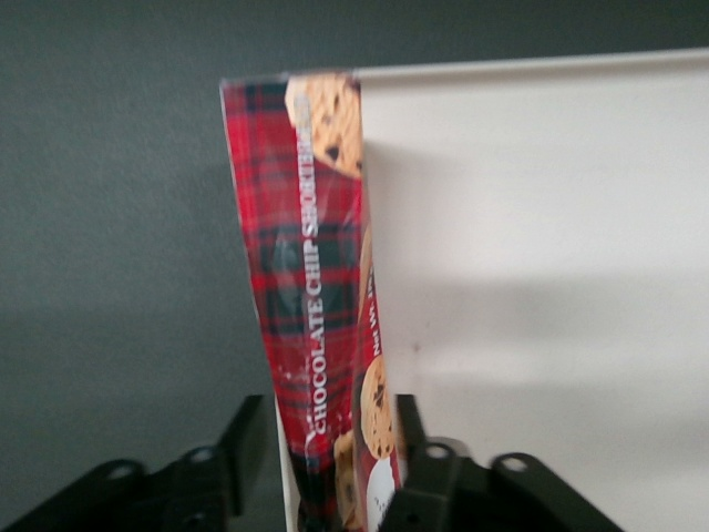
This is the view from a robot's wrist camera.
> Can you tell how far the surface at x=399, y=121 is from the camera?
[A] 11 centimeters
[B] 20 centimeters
B
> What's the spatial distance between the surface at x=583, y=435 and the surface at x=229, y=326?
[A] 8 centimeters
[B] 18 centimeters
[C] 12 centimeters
B
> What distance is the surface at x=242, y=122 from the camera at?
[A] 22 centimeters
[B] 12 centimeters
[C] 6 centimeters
B
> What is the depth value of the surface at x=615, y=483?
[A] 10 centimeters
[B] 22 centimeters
B
